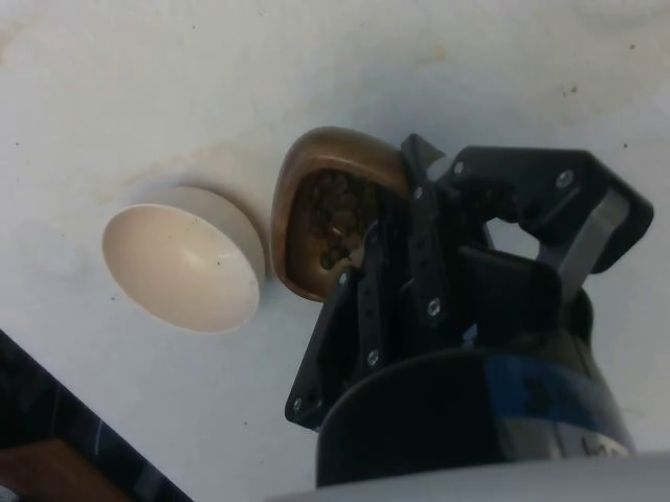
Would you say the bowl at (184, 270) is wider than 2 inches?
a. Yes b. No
a
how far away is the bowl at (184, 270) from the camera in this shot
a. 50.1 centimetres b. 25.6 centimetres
a
